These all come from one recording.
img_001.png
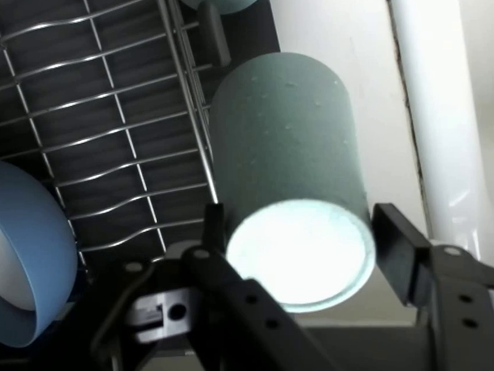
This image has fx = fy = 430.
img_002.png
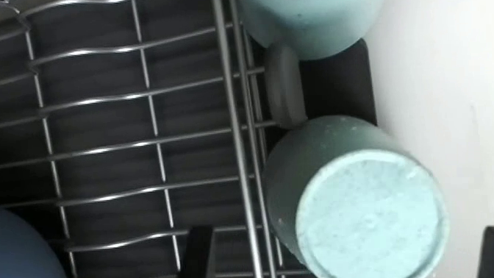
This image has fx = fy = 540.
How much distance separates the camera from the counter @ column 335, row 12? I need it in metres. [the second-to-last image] 0.340 metres
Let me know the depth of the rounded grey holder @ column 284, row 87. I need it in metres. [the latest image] 0.241 metres
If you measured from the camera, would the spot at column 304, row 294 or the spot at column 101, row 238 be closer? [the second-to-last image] the spot at column 304, row 294
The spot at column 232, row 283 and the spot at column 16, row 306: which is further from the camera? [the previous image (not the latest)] the spot at column 16, row 306
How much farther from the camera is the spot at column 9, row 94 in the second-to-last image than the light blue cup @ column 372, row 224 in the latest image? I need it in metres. 0.183 metres
